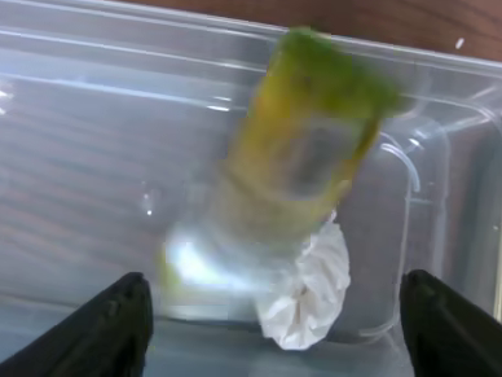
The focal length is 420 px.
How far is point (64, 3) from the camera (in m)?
0.231
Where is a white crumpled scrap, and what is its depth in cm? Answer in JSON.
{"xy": [304, 292], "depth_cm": 19.2}
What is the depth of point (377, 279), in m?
0.222
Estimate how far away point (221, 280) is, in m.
0.205
